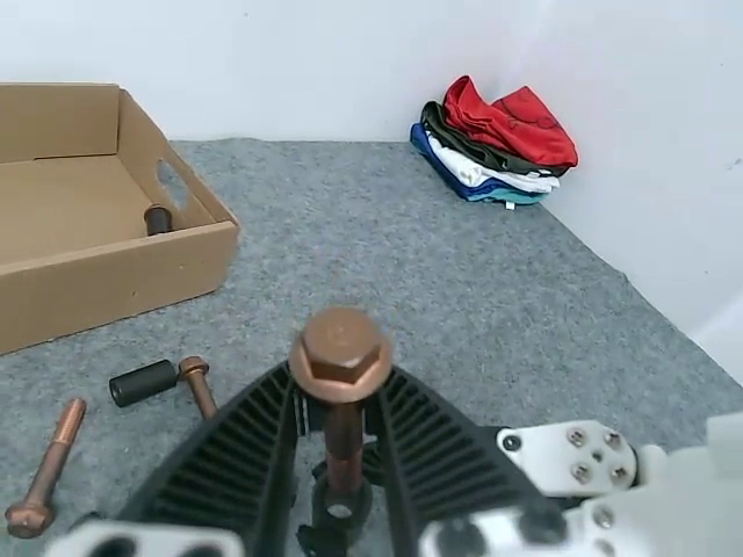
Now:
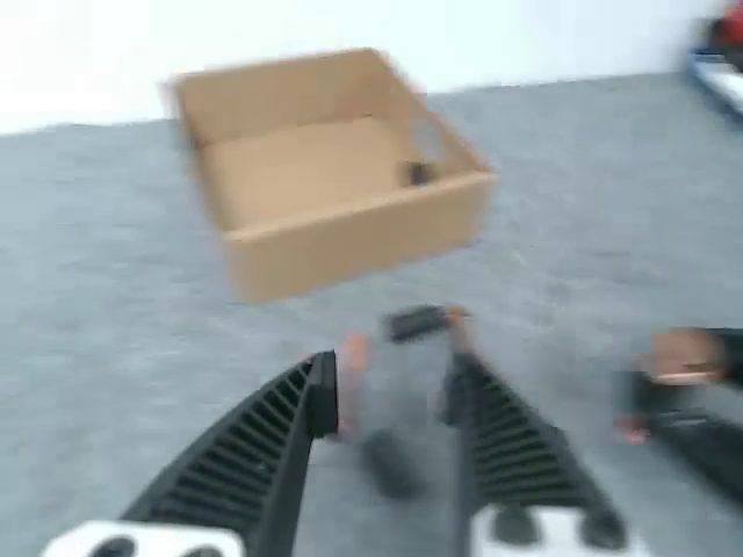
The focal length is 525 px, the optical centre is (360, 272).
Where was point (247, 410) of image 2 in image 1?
on the gripper
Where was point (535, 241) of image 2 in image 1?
[281, 289]
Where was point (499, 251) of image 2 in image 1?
[244, 299]
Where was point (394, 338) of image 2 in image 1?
[117, 399]
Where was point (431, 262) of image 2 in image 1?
[168, 314]
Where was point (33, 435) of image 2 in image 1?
out of view
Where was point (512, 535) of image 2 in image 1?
on the gripper
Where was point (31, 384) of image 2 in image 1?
out of view
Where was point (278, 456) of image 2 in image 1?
on the gripper
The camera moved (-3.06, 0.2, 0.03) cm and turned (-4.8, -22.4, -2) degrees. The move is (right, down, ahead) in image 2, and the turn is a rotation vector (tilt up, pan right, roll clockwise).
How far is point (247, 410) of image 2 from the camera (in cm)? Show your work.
In image 1: it moves with the camera, so can't triangulate
Estimated depth ≈ 10.5 cm
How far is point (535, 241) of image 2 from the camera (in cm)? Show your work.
In image 1: (281, 289)
Lens distortion: small
Corrected for the turn = (281, 289) rotated by (4.8, 22.4, 2) degrees = (490, 245)
Disparity in x = 490 - 535 = -45 px
Pixels from centre = 490 - 360 = 130 px
Depth = (focal length · move right - pixels from centre · move ahead) / disparity = (525 · (-3.06) - 130 · 0.03) / (-45) = (-1606.5 - 3.9) / (-45) = -1610.4 / (-45) = 35.8 cm
